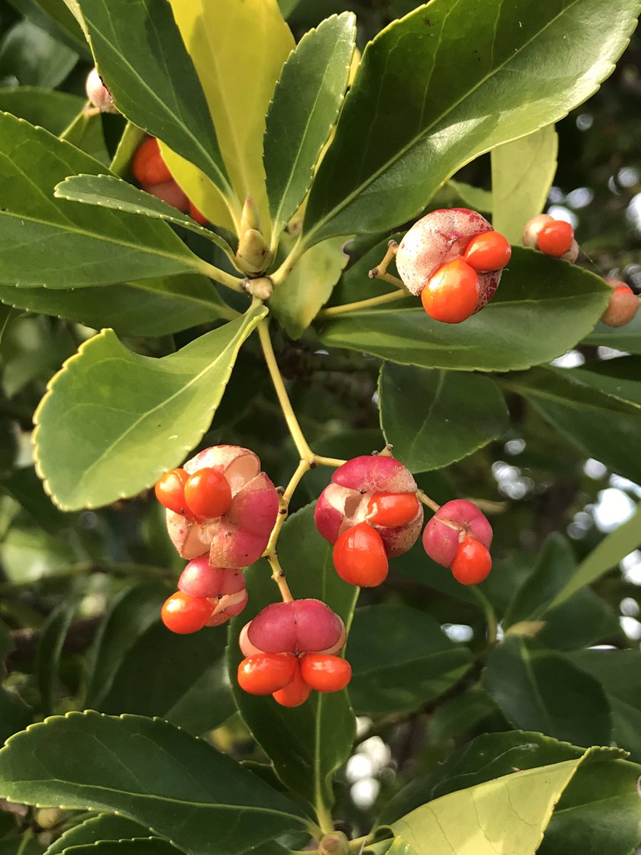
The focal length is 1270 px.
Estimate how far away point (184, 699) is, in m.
0.17
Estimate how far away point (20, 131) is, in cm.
11.8
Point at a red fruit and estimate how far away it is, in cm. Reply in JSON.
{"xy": [360, 556], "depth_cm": 10.9}
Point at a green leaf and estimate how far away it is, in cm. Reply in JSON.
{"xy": [321, 714], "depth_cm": 14.1}
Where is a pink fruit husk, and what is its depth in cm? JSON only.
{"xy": [240, 516], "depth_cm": 11.0}
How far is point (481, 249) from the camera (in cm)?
11.2
